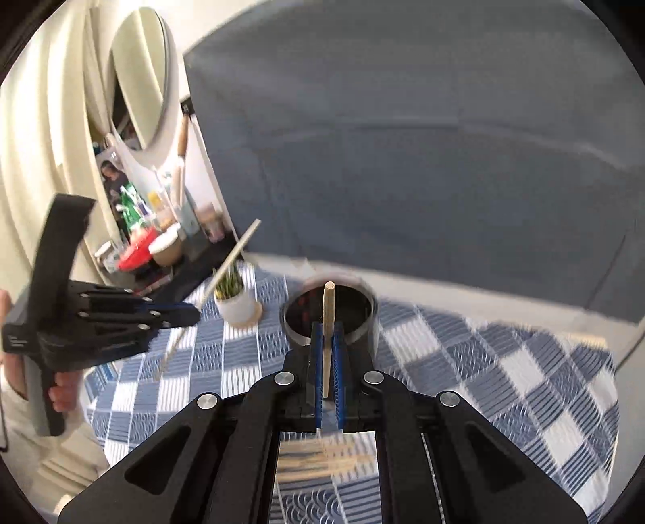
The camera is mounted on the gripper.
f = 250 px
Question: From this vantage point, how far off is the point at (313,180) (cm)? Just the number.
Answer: 46.1

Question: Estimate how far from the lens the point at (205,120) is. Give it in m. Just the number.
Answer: 0.486

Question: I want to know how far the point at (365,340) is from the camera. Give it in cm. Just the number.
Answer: 23.6

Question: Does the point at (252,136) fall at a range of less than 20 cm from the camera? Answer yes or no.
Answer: no

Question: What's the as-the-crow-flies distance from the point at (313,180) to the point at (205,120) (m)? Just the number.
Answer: 0.335

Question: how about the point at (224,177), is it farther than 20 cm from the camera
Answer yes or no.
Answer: yes

